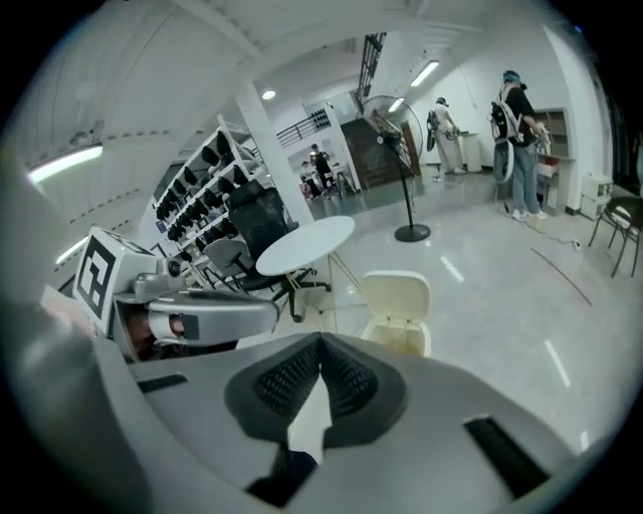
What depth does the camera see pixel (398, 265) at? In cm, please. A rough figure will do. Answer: 125 centimetres
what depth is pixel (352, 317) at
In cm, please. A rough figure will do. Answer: 99 centimetres
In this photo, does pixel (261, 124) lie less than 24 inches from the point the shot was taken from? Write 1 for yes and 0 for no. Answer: 0
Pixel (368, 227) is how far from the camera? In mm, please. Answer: 2006 millimetres
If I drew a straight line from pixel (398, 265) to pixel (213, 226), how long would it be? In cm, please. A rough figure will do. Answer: 215 centimetres
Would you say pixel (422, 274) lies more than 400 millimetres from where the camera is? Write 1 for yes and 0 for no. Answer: 1
